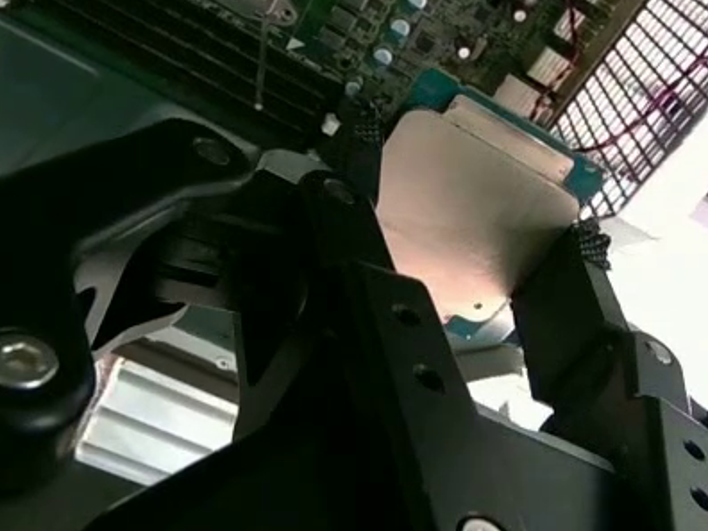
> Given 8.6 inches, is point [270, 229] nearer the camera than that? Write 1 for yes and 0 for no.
1
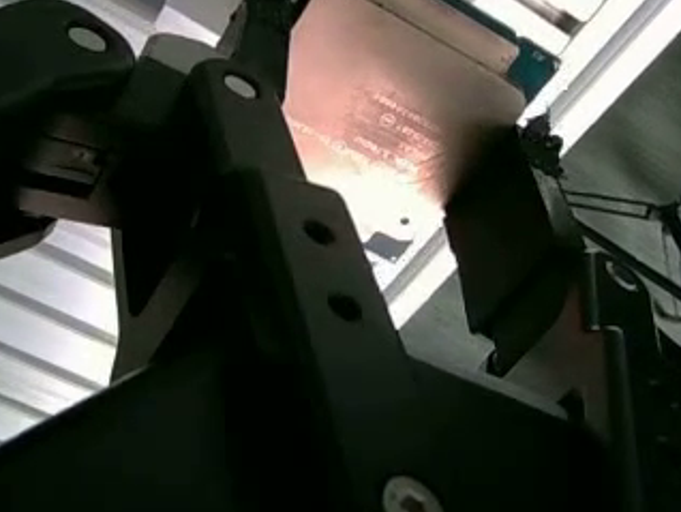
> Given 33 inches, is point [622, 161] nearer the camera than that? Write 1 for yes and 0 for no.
0
